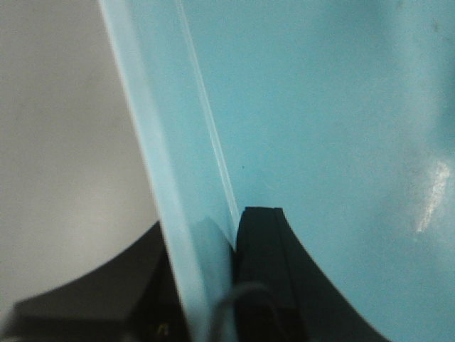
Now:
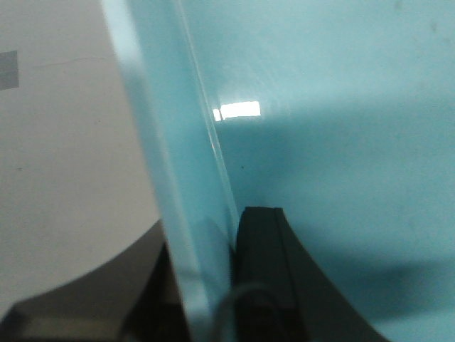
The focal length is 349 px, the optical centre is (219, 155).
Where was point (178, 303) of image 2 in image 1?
[178, 303]
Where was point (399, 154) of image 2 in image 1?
[401, 154]
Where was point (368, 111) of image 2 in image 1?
[369, 111]
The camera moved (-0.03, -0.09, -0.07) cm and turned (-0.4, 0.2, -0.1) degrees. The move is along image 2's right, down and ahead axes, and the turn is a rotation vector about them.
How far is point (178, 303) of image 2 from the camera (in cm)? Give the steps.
Match in image 1: (178, 303)
Lens distortion: small
Without the rotation = (178, 303) rotated by (0.4, -0.2, 0.1) degrees = (177, 300)
Parallax in y = 300 - 303 = -3 px, too small to triangulate
Depth by eye: about 7.5 cm
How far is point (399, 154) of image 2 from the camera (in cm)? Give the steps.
Match in image 1: (401, 154)
Lens distortion: small
Without the rotation = (401, 154) rotated by (0.4, -0.2, 0.1) degrees = (399, 152)
Parallax in y = 152 - 154 = -2 px, too small to triangulate
Depth by eye: about 14.2 cm
